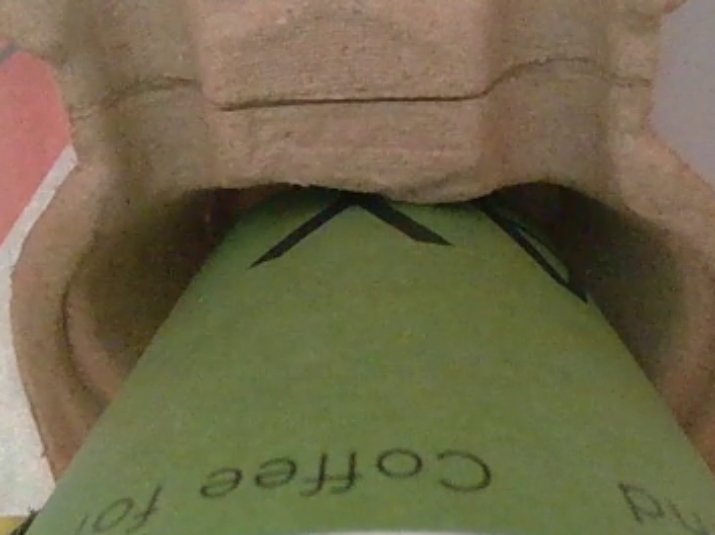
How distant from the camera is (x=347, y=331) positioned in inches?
2.90

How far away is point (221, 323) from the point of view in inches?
3.16

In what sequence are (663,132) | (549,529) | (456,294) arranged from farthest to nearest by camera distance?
(663,132) → (456,294) → (549,529)

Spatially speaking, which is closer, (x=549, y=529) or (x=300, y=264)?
(x=549, y=529)

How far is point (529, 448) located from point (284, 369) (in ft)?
0.073

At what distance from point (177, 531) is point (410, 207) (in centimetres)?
5.3

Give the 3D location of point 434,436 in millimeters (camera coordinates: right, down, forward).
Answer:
(6, 13, 60)

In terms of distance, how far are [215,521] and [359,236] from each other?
42 millimetres

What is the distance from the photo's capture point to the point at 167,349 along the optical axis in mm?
82

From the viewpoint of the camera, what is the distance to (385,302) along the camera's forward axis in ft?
0.255

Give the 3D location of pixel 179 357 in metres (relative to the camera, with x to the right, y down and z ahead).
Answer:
(-0.017, 0.009, 0.078)

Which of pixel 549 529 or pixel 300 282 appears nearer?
pixel 549 529

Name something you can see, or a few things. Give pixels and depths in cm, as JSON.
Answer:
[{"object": "green cup", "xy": [381, 416], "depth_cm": 6.3}]

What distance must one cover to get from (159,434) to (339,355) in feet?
0.055

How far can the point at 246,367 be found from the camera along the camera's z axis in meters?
0.071

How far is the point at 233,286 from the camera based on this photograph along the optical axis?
0.087 m

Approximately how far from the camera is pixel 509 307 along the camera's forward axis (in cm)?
8.0

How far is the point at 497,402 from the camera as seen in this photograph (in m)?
0.065
